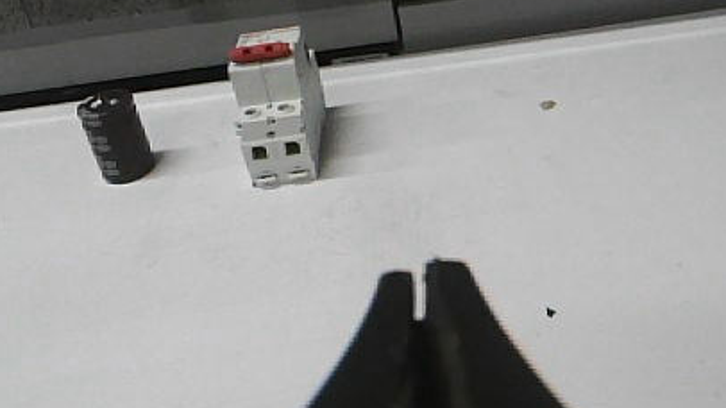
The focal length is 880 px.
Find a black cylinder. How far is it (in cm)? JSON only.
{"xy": [109, 119], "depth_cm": 47.9}
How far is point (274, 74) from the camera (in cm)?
45.7
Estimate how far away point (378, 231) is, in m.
0.427
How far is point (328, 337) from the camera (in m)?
0.369
